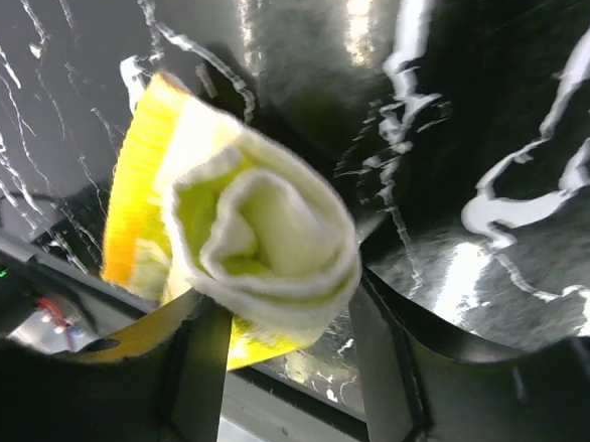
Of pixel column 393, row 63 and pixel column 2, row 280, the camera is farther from pixel column 2, row 280.
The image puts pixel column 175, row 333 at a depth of 8.1 centimetres.
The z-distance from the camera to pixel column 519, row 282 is 12.0 centimetres.
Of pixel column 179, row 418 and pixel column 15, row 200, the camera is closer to pixel column 179, row 418.
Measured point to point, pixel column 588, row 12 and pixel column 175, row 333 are 10.1 centimetres apart.
